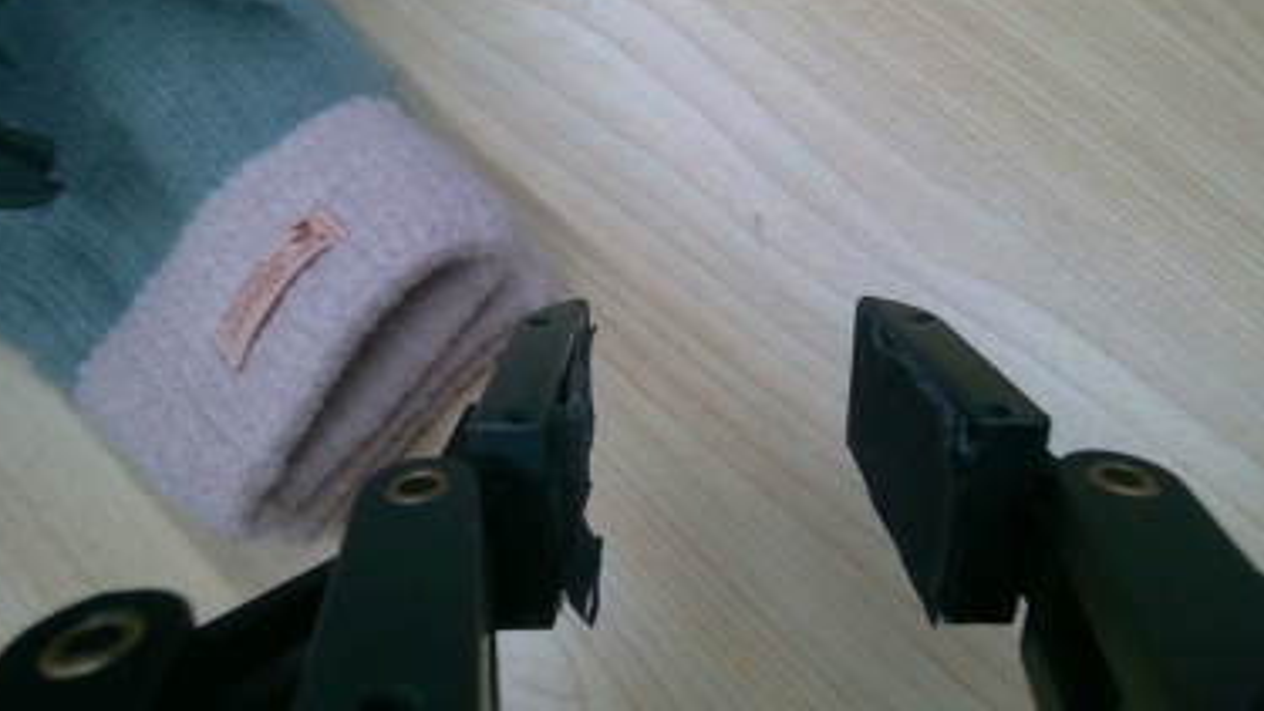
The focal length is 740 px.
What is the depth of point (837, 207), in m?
0.174
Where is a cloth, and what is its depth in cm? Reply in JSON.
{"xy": [271, 281], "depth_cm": 13.1}
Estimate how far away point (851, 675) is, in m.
0.147
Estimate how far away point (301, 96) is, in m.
0.177
